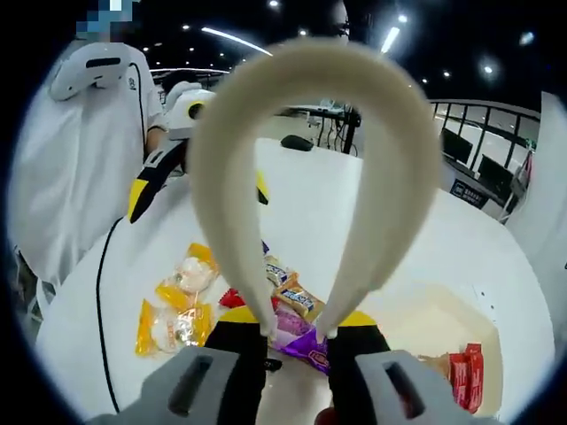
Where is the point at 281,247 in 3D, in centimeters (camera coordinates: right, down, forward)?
(-1.4, 3.0, 20.8)

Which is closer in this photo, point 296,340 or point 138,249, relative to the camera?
point 296,340

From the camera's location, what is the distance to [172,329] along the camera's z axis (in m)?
0.099

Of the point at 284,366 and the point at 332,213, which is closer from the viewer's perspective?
the point at 284,366

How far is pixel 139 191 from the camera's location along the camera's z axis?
139mm

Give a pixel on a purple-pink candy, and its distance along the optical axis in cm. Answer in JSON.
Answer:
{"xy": [298, 341], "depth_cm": 11.2}

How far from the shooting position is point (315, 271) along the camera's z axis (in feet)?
0.617

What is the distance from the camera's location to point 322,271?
0.189 m

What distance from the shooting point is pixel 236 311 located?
0.285 feet

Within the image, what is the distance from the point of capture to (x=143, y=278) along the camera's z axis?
13.9 cm

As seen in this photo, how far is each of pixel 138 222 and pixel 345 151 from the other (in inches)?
35.26

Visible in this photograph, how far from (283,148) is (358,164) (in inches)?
8.90

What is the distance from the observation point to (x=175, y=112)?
164 millimetres

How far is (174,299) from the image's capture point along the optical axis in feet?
0.421

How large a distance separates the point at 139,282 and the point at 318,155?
50.5cm

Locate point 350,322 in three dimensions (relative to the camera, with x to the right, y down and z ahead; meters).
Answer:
(0.029, 0.052, 0.082)

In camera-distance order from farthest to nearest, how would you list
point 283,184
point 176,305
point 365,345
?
point 283,184
point 176,305
point 365,345

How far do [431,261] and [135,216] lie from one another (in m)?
0.375
